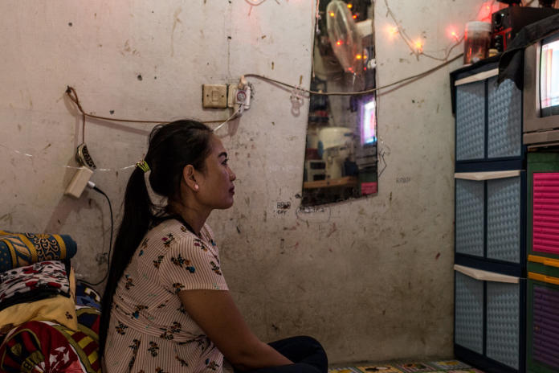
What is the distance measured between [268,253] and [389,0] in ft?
4.59

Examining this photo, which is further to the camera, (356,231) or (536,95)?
(356,231)

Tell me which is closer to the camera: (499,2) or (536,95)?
(536,95)

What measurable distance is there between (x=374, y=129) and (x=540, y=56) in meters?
0.89

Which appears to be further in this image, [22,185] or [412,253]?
[412,253]

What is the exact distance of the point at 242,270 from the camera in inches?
116

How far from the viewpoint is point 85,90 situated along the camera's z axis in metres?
2.74

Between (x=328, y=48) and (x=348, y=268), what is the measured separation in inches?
42.9

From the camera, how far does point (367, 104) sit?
3085 millimetres

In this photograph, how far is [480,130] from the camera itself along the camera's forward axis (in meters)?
2.93

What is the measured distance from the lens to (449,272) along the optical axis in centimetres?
320

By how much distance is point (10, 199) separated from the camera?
2649mm

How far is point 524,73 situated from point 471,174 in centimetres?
61

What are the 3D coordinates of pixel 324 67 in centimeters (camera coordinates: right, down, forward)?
(22, -58, 303)

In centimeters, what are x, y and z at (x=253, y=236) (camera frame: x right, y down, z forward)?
(-12, 24, 294)

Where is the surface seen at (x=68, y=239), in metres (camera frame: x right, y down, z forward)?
(-0.80, 0.20, 2.40)

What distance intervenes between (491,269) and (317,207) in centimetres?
87

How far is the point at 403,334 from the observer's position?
3.14 meters

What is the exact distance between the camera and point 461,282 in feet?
10.2

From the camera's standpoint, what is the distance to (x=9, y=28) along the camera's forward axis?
2.66 m

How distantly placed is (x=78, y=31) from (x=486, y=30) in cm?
192
